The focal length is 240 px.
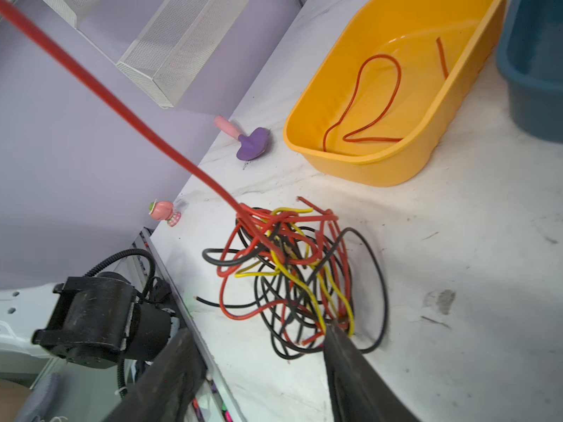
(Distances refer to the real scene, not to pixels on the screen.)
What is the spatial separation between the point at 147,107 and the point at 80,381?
524 millimetres

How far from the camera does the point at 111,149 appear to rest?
0.465 metres

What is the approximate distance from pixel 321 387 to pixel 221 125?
0.459 meters

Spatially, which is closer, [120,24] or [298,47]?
[120,24]

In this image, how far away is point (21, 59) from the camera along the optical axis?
343mm

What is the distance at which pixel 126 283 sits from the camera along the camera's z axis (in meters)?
0.270

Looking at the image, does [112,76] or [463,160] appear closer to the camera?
[463,160]

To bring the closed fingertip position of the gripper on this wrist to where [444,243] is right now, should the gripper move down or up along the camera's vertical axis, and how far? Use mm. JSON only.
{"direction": "up", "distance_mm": 23}

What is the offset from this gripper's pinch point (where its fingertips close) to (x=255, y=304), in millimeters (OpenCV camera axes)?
(-20, 56, 190)

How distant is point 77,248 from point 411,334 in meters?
0.622

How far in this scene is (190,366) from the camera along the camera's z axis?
93 millimetres

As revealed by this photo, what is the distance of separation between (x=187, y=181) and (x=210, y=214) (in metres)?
0.217

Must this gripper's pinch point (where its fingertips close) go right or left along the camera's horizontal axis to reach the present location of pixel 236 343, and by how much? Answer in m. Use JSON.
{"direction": "left", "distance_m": 0.042}

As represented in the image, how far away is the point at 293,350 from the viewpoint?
0.237 meters

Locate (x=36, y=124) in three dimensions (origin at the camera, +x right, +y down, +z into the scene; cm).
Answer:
(-44.3, -14.7, 37.8)

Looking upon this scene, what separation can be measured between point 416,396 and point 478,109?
244mm

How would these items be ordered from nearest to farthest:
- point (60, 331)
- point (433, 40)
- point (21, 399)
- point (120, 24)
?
1. point (60, 331)
2. point (433, 40)
3. point (120, 24)
4. point (21, 399)

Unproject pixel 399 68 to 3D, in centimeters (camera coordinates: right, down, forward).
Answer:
(14.3, -16.4, 30.5)

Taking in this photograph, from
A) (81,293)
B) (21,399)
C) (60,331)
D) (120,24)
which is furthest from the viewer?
(21,399)

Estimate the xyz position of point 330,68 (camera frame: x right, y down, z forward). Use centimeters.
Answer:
(6.5, -18.0, 32.2)

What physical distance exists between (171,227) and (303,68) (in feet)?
1.339

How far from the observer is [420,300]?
0.205 m

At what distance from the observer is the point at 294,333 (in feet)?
0.805

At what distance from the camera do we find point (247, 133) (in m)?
0.486

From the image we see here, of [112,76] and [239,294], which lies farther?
[112,76]

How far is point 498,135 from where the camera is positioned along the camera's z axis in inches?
9.04

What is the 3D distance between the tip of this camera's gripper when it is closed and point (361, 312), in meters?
0.156
